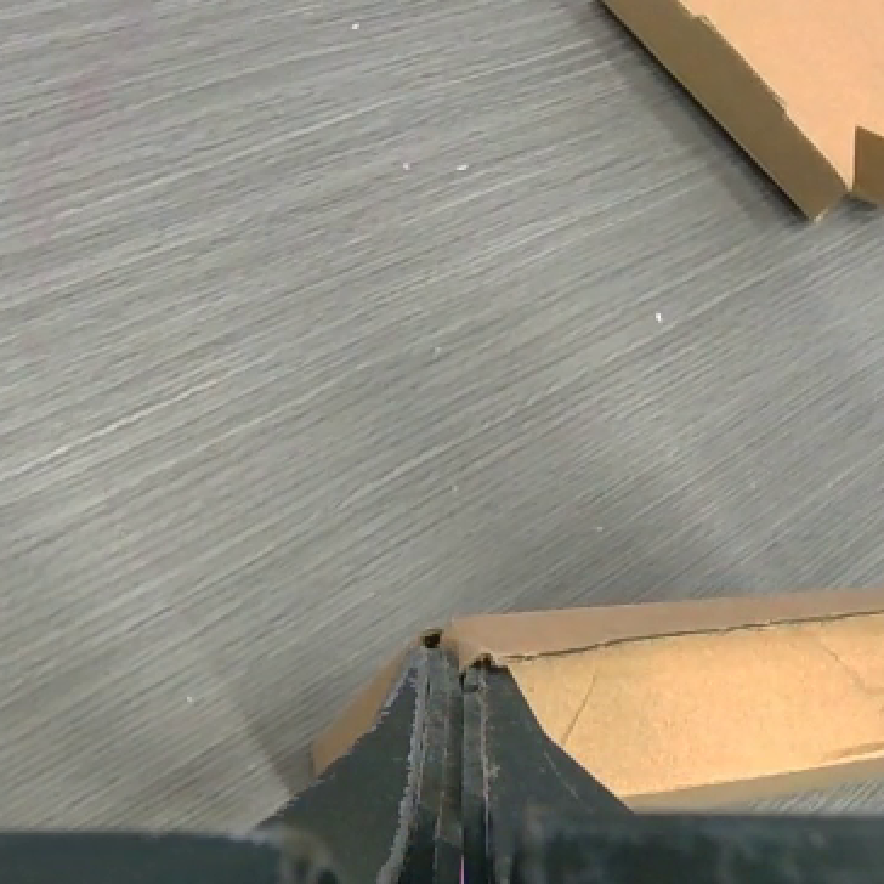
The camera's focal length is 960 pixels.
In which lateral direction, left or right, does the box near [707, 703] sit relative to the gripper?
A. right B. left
A
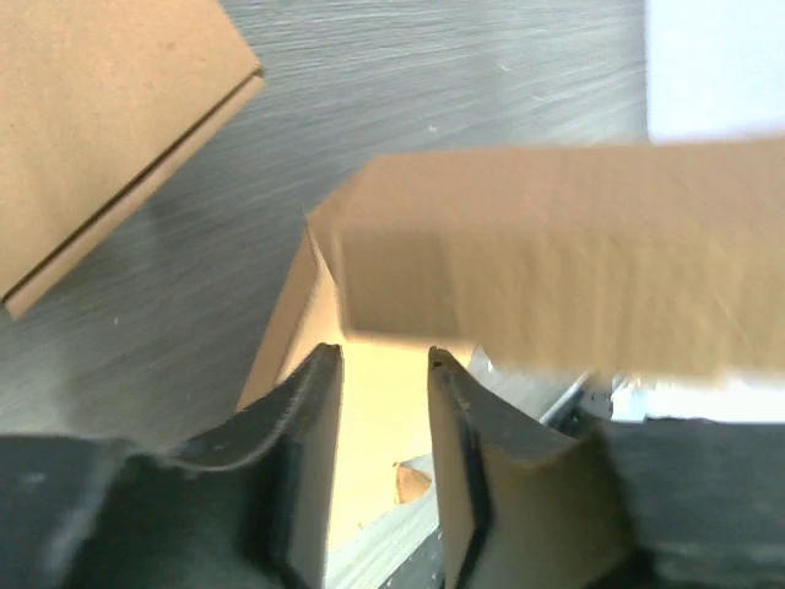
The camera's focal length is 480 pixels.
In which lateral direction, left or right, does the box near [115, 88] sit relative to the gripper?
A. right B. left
B
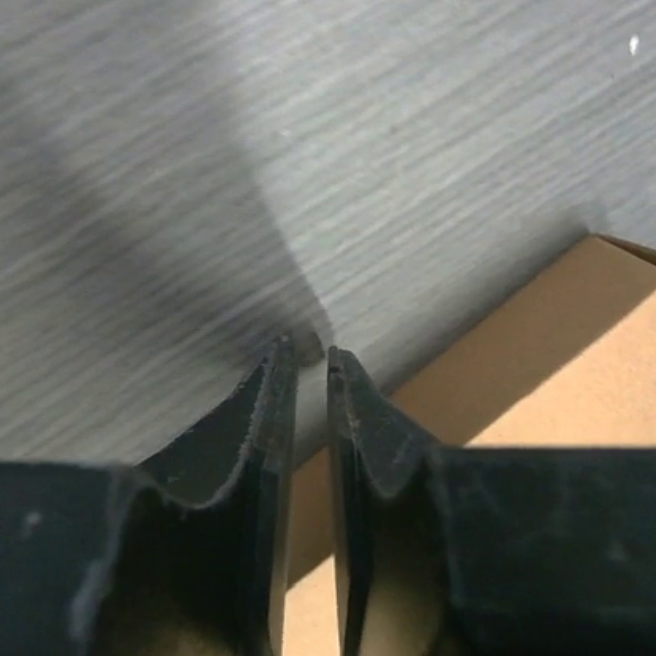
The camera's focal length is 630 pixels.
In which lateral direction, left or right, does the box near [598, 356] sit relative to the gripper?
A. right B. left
A
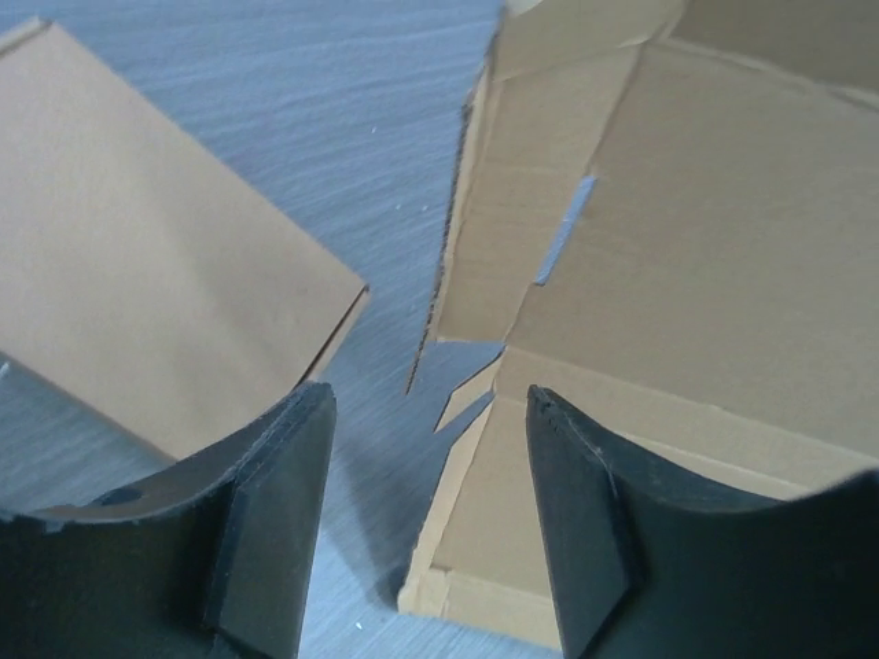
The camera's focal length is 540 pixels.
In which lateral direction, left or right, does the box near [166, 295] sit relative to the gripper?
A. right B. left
B
